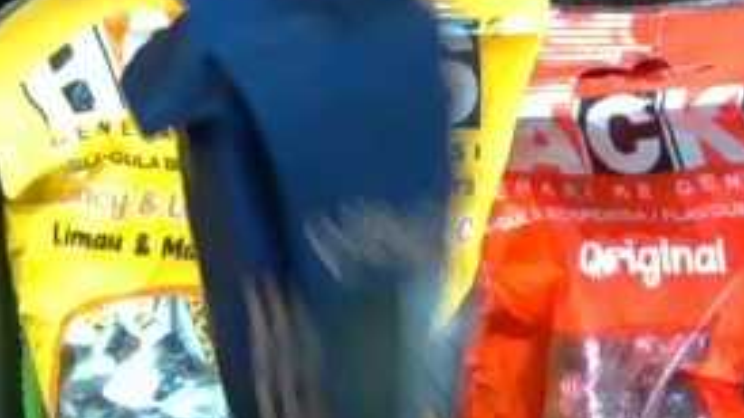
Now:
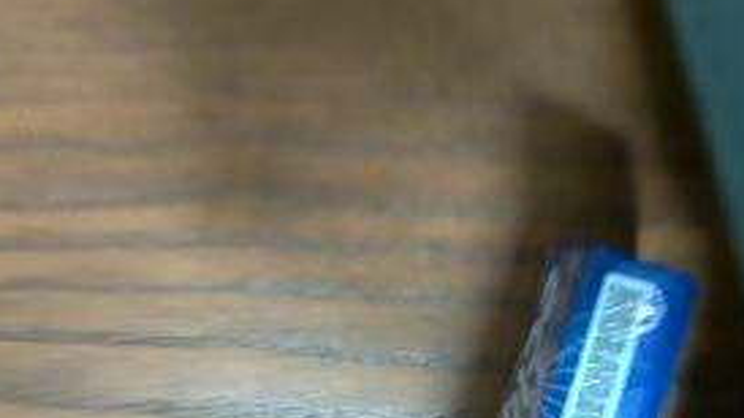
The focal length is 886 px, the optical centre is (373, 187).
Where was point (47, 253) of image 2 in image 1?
out of view
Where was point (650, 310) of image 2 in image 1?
out of view
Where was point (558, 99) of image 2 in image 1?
out of view
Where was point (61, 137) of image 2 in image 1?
out of view
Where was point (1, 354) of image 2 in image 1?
out of view
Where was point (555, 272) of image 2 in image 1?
out of view
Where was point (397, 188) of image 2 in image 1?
out of view
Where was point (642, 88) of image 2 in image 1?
out of view
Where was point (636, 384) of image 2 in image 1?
out of view
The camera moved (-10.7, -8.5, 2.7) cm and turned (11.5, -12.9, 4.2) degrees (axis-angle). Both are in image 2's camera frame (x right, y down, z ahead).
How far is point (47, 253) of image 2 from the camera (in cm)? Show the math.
In image 1: out of view, so can't triangulate
Depth ~ 19.0 cm
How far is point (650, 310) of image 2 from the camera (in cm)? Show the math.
In image 1: out of view, so can't triangulate
Depth ~ 15.0 cm
